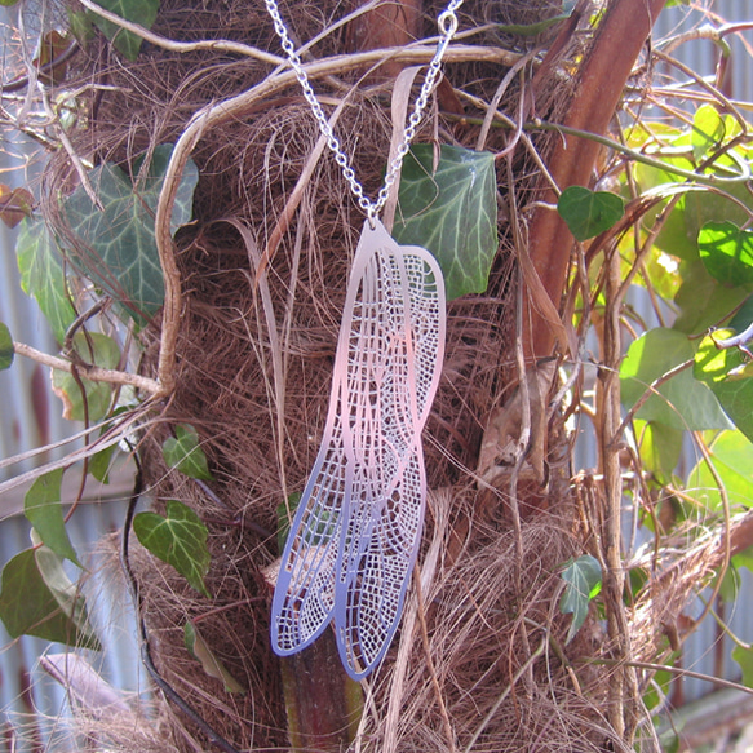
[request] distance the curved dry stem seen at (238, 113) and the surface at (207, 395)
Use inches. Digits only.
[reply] 2.7
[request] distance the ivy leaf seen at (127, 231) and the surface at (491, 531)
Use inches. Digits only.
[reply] 4.3
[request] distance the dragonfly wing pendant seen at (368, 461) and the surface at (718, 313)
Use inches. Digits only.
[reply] 4.6
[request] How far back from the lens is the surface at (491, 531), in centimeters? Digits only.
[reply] 24.0
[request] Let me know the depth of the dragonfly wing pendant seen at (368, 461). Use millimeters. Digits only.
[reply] 213
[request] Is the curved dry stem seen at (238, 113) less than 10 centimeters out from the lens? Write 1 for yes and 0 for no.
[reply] 0
